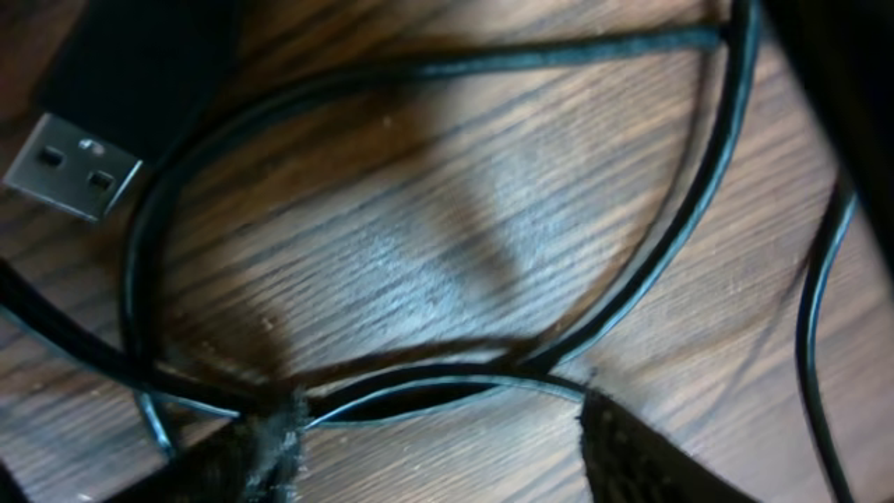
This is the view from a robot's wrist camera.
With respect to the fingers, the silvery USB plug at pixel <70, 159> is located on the left.
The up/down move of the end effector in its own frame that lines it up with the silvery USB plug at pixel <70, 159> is 2 inches up.
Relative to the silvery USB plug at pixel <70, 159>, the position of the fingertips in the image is lower.
